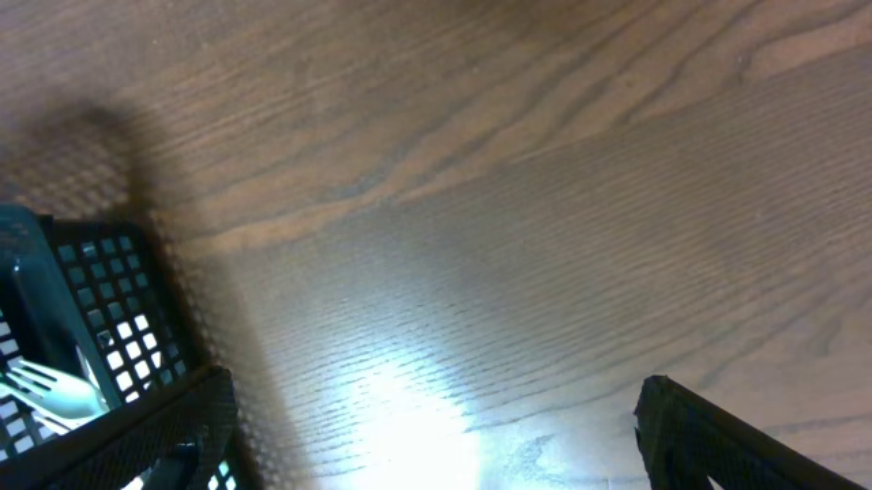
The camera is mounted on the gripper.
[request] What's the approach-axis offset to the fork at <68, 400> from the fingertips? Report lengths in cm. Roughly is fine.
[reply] 14 cm
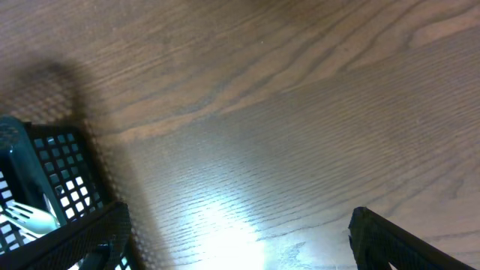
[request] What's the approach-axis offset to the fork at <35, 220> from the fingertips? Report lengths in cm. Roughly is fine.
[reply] 14 cm
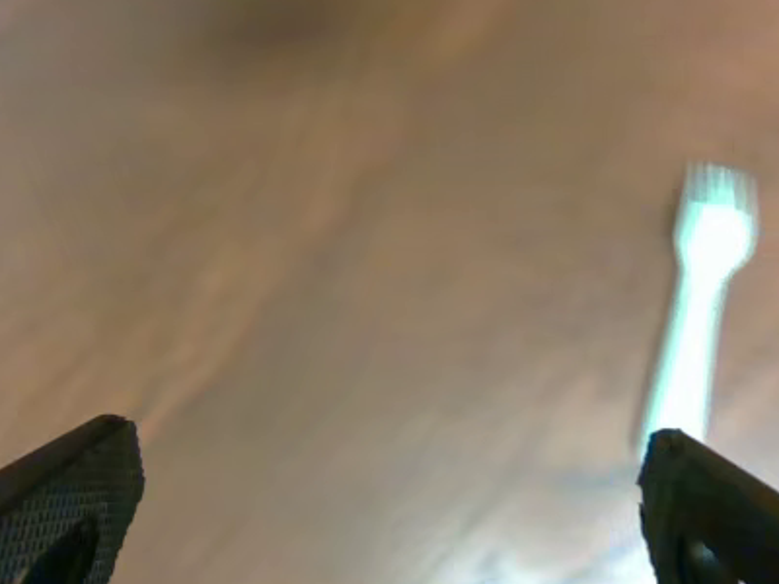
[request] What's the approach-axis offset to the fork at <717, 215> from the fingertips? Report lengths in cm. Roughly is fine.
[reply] 23 cm
